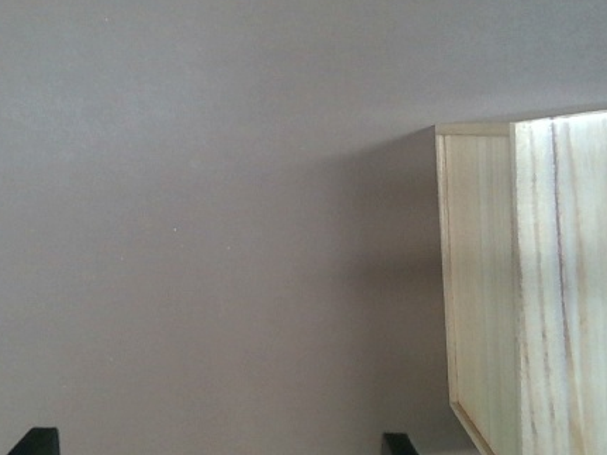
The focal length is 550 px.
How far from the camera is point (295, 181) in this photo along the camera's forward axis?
636mm

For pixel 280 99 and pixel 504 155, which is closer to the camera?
pixel 504 155

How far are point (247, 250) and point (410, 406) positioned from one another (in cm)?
28.6

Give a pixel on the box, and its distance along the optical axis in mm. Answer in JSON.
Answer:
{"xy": [575, 309], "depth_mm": 451}

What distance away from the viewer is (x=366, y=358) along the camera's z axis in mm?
675

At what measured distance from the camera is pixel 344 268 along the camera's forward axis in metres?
0.655

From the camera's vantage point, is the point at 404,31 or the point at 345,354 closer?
the point at 404,31

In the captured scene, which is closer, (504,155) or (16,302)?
(504,155)

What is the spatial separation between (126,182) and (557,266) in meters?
0.451

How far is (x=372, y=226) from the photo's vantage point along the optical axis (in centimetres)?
64.9

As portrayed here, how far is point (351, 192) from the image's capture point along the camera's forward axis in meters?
0.641

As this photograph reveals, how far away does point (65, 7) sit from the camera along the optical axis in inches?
23.26

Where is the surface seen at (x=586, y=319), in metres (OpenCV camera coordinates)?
(0.226, 0.074, 0.454)

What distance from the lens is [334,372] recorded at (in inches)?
26.62

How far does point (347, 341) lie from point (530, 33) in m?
0.401

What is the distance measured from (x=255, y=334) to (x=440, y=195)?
273 millimetres

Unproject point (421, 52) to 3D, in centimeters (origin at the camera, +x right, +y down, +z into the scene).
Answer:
(12.8, -19.0, 62.1)

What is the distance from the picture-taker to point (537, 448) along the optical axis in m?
0.472
